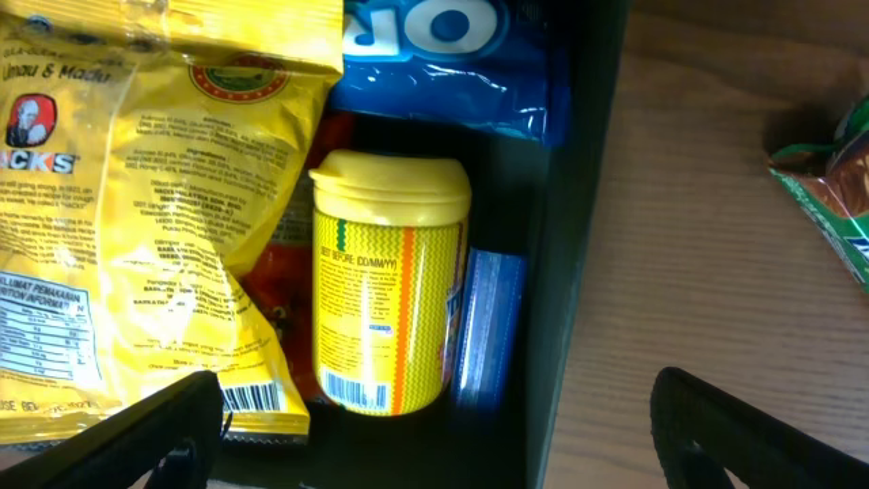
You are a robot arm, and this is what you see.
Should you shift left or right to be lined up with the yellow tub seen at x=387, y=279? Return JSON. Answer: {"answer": "left"}
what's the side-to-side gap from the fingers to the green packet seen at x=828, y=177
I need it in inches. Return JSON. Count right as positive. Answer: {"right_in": 5.6}
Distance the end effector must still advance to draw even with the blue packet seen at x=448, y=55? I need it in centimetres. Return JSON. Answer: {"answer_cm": 8.1}
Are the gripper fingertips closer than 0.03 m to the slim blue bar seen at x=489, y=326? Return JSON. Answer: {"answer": false}
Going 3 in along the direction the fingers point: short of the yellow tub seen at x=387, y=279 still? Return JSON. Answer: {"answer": false}
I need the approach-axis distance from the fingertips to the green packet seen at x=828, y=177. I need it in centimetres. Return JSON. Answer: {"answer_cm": 8.0}
